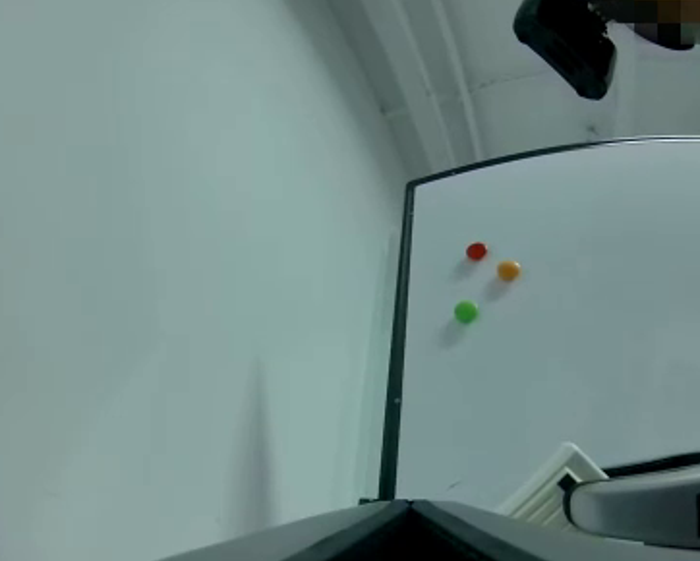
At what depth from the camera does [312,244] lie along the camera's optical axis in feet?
3.28

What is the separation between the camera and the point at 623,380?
19.2cm

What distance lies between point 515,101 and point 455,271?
99.56 inches

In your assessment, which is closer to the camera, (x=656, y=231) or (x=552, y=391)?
(x=552, y=391)

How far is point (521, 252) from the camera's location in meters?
0.35

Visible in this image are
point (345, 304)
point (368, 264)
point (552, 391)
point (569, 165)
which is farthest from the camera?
point (368, 264)

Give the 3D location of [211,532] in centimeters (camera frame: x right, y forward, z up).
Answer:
(-27.7, 38.7, -42.8)

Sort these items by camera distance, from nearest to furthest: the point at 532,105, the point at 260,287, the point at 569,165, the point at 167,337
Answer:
the point at 569,165
the point at 167,337
the point at 260,287
the point at 532,105

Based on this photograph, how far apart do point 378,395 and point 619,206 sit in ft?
3.32

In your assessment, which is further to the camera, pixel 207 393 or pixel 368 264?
pixel 368 264

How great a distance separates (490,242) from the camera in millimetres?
390

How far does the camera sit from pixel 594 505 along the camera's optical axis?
2.90 inches

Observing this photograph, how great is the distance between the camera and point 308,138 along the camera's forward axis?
45.98 inches

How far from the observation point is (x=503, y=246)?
1.223ft

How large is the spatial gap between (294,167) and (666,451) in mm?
1133

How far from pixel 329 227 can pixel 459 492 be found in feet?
3.37

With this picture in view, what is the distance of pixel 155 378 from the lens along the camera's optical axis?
438 millimetres

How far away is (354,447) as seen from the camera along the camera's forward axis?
33.54 inches

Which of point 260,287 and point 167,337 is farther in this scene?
point 260,287

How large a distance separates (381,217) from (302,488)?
1.45 m

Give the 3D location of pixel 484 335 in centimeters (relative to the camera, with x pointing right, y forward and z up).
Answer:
(15.2, 30.5, -5.8)

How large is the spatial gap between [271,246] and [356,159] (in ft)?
3.19

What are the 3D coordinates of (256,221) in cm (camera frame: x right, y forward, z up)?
(-24.5, 79.0, 15.8)
